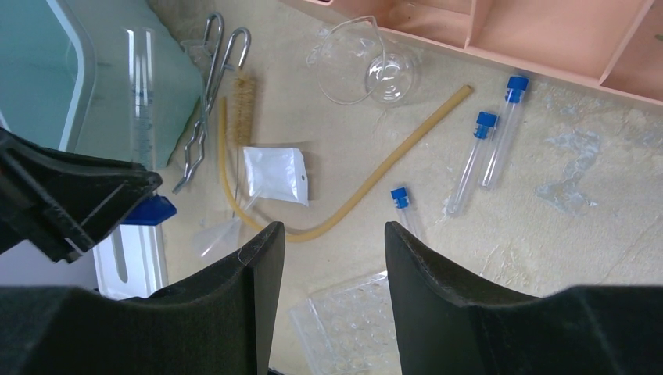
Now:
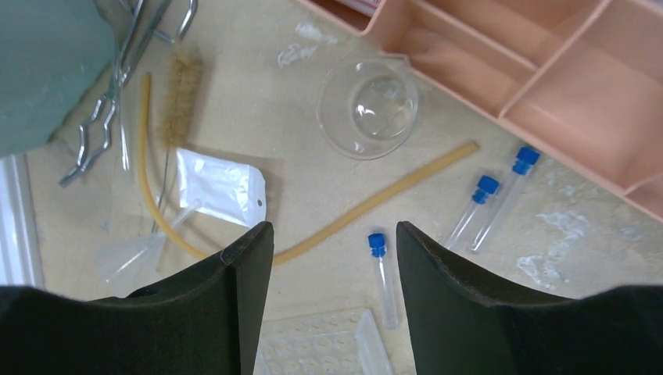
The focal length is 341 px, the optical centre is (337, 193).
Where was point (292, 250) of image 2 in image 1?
[333, 218]
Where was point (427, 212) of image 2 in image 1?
[439, 159]
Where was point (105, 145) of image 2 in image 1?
[200, 158]
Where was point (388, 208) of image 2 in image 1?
[406, 163]
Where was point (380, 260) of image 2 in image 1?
[403, 211]
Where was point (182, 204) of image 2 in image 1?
[251, 193]
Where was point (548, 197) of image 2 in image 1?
[550, 120]
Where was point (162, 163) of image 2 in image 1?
[235, 162]
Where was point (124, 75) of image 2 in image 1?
[208, 105]
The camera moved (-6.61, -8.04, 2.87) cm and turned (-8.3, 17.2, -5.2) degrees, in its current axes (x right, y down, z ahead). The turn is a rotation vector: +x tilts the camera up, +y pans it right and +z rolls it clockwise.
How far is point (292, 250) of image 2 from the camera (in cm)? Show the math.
In image 1: (333, 218)
Lens distortion: small
Without the rotation = (333, 218) rotated by (8.3, -17.2, 5.2) degrees = (227, 163)
Parallax in y = 163 - 250 = -87 px
Pixels from centre = 163 - 193 = -30 px
Depth = (focal length * move down - pixels from centre * move ahead) / parallax = (341 * (-8.04) - (-30) * 2.87) / (-87) = (-2741.64 - (-86.1)) / (-87) = -2655.54 / (-87) = 30.5 cm
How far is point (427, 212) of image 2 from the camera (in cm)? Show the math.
In image 1: (439, 159)
Lens distortion: small
Without the rotation = (439, 159) rotated by (8.3, -17.2, 5.2) degrees = (340, 115)
Parallax in y = 115 - 212 = -97 px
Pixels from centre = 115 - 193 = -78 px
Depth = (focal length * move down - pixels from centre * move ahead) / parallax = (341 * (-8.04) - (-78) * 2.87) / (-97) = (-2741.64 - (-223.86)) / (-97) = -2517.78 / (-97) = 26.0 cm
